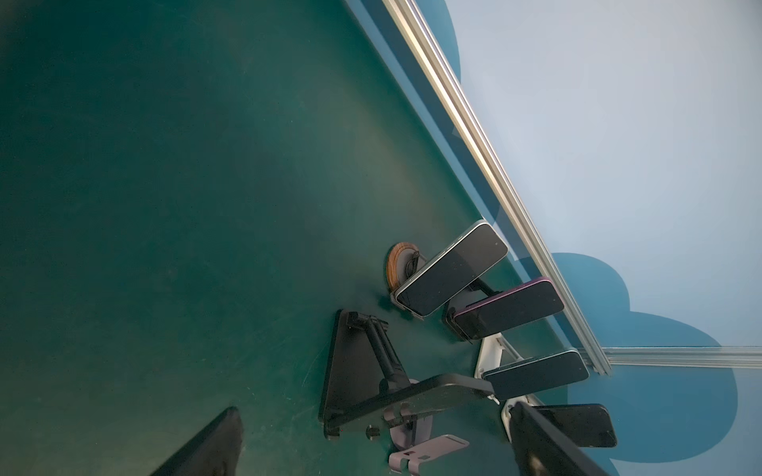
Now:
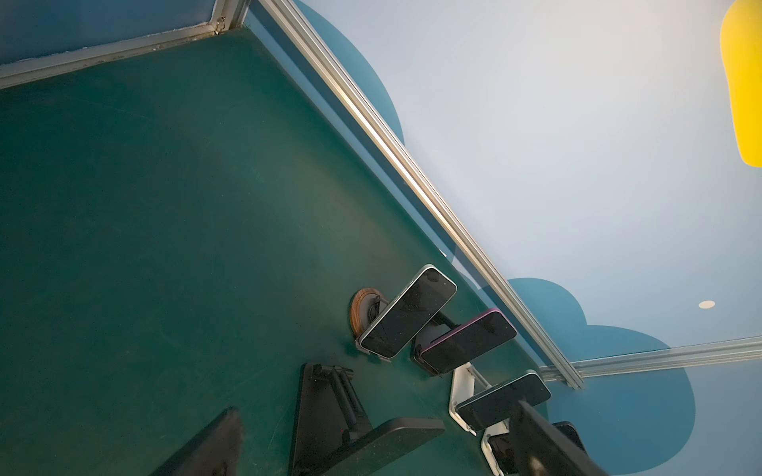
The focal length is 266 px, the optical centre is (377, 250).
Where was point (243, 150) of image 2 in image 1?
[286, 72]
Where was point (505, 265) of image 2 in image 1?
[550, 237]
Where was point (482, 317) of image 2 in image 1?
[530, 285]
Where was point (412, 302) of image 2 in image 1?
[457, 260]
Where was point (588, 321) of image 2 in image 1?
[632, 307]
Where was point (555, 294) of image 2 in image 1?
[601, 274]
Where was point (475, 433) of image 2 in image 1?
[498, 402]
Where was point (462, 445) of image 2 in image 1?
[482, 412]
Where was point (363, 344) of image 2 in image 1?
[399, 298]
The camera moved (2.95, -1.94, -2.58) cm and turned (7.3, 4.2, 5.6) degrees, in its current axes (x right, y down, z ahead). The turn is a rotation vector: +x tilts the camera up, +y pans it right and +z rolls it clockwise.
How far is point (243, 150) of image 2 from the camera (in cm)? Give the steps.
In image 1: (286, 72)
Lens distortion: small, but non-square pixels can throw off triangulation
Depth by eye ≈ 35.6 cm
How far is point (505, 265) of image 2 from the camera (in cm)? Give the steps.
In image 1: (550, 237)
Lens distortion: small
Without the rotation = (550, 237) rotated by (-7.3, -4.2, -5.6) degrees = (523, 256)
Parallax in x = 523 - 505 = 18 px
Pixels from centre = 523 - 377 = 146 px
Depth = (focal length × move right - pixels from centre × move ahead) / parallax = (266 × 2.95 - 146 × (-2.58)) / 18 = (784.7 - (-376.68)) / 18 = 1161.38 / 18 = 64.5 cm
